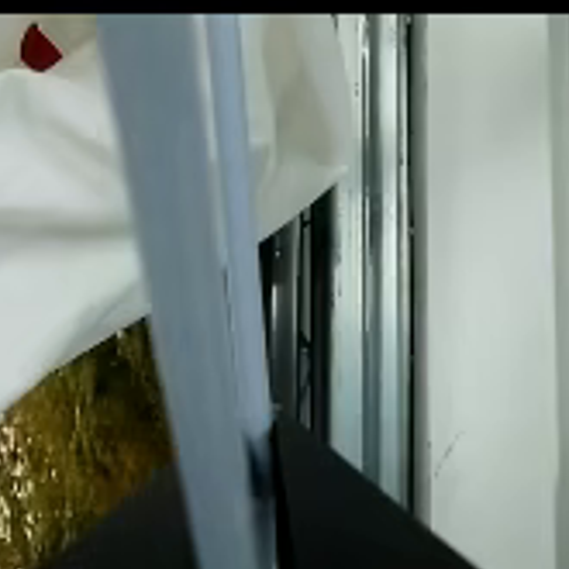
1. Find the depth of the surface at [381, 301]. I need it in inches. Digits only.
15.0
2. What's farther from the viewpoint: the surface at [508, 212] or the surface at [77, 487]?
surface at [508, 212]
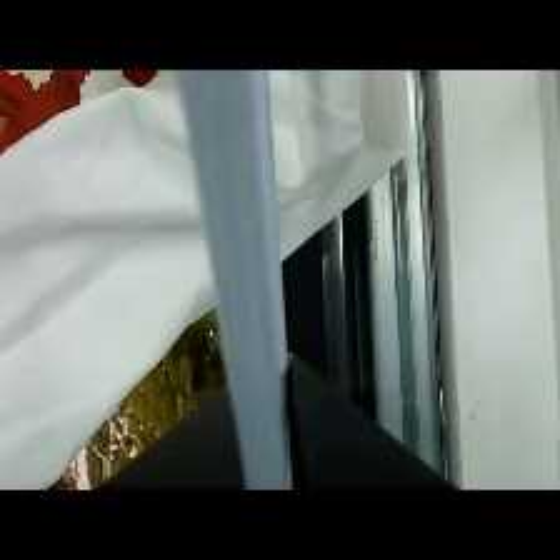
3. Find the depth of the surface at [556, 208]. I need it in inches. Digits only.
13.2
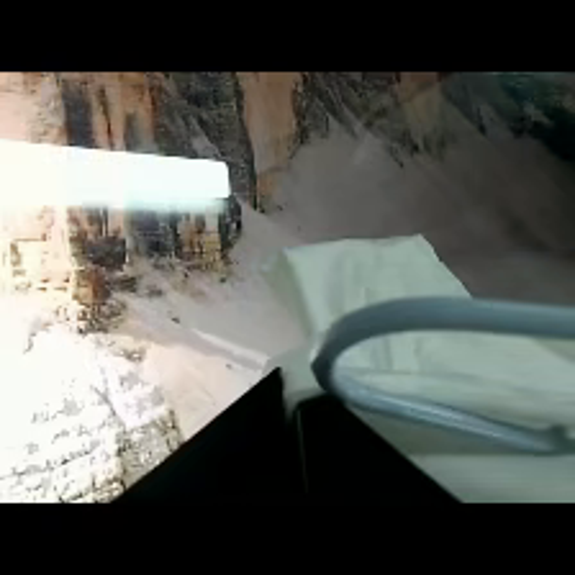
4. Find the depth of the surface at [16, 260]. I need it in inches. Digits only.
17.2
